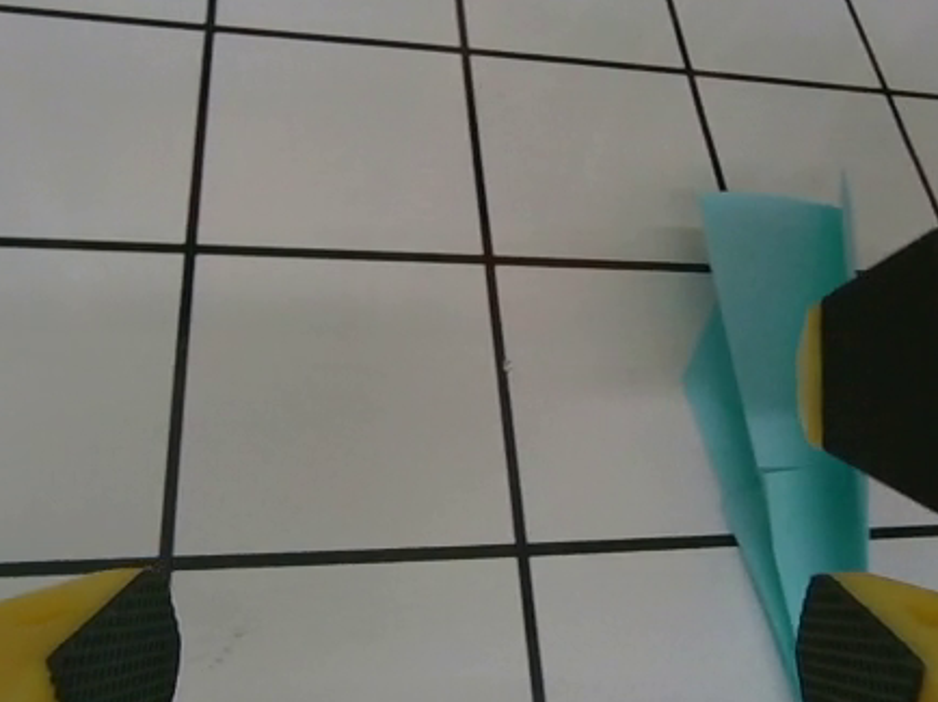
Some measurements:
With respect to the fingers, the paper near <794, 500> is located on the right.
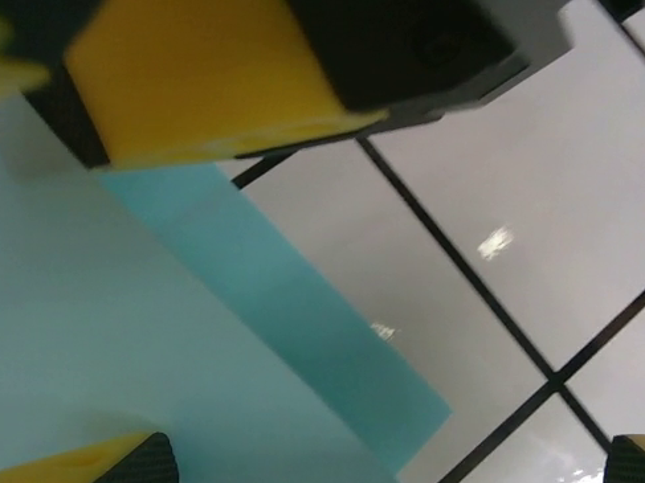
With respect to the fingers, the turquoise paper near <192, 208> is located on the left.
